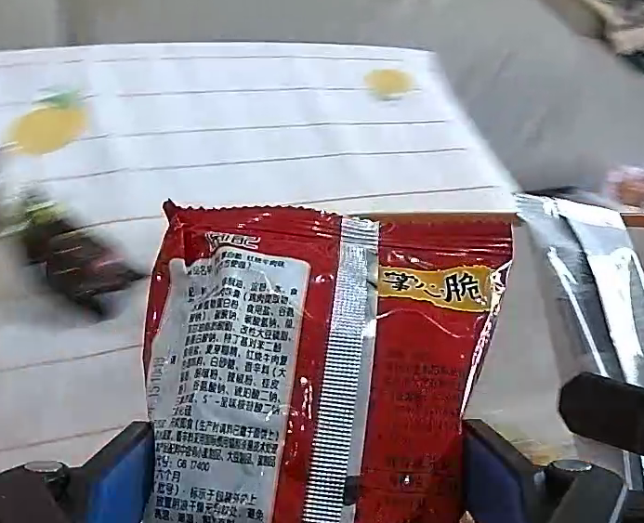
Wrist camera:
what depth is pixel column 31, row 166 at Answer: Pixel column 31, row 166 sits about 45.1 cm away.
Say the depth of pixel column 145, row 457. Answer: 12.5 cm, roughly.
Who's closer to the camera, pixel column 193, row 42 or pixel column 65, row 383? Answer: It looks like pixel column 65, row 383 is nearer.
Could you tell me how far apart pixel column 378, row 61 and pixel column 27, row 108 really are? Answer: 35.0 cm or so.
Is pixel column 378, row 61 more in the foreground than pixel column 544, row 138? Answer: Yes.
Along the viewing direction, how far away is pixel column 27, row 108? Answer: Depth: 48.5 cm.
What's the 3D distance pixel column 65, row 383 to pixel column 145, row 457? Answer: Somewhere around 26.3 cm.
